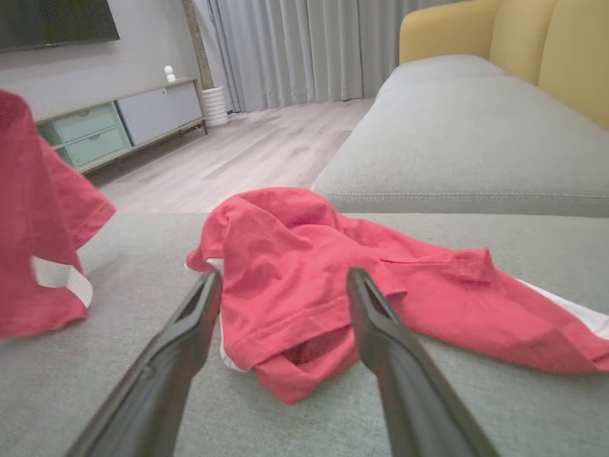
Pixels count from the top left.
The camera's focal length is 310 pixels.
Which one's nearer, point (x=466, y=254) or point (x=99, y=39)?
=> point (x=466, y=254)
How far back from point (x=189, y=95) is point (x=229, y=47) along the optical axis, in inches? A rough figure will do.
=> roughly 34 inches
Please report the distance between the lens and point (x=372, y=252). Measure in inches. A rough figure will do.
=> roughly 10 inches
How far does point (x=410, y=293) lie from the point of view of this shot, in inches? A rough figure will do.
=> roughly 9 inches
How far does point (x=425, y=259) lie from the point of view of this shot, in inches? A rough figure will do.
=> roughly 9 inches
